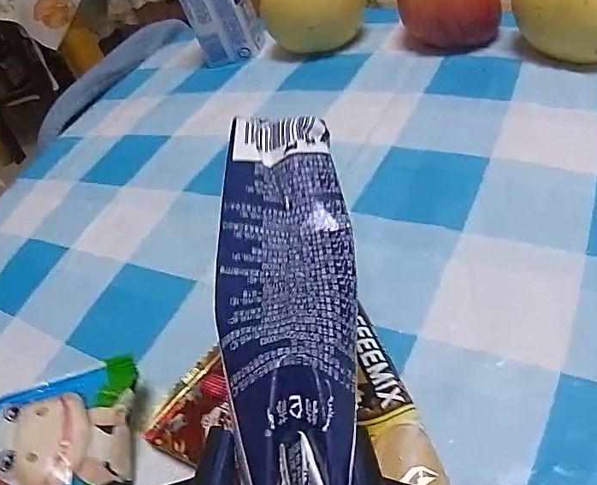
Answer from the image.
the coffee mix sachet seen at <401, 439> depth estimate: 15.7 cm
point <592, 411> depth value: 15.2 cm
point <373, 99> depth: 32.7 cm
